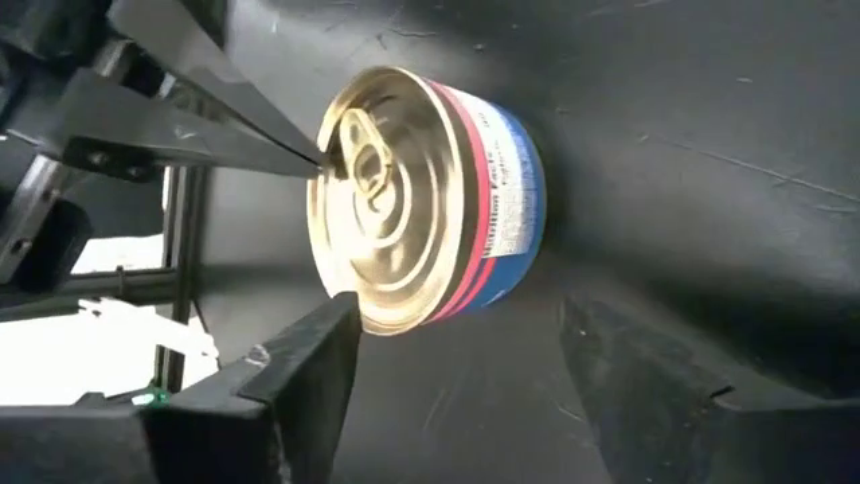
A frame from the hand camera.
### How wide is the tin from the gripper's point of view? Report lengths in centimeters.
8.7

